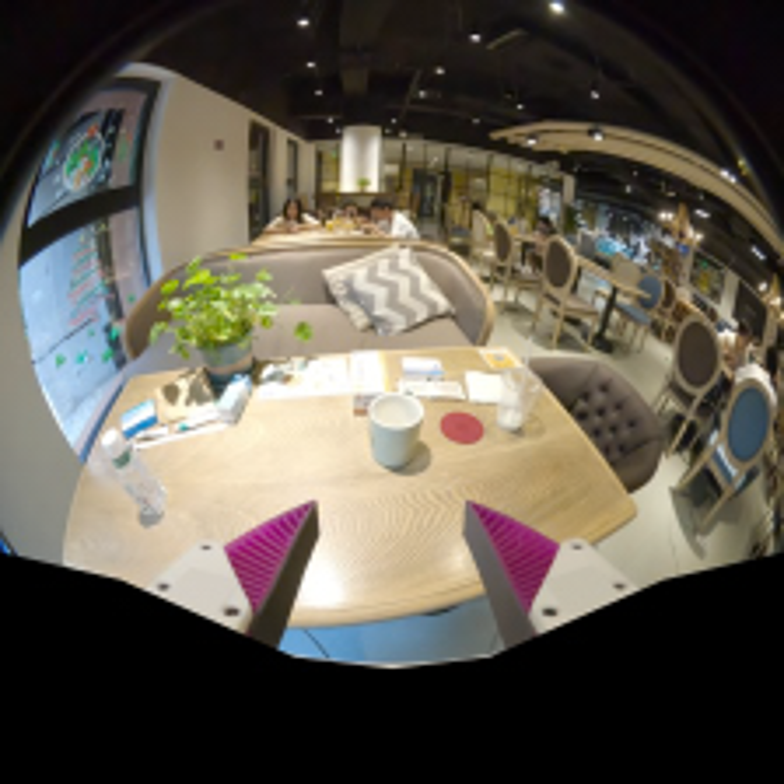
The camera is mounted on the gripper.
length estimate for the grey-white cup	128 millimeters.
the grey-white cup est. width	75 millimeters.
closer one (the green potted plant, the striped cushion)	The green potted plant.
camera depth of the round light wooden table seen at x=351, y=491	461 millimeters.
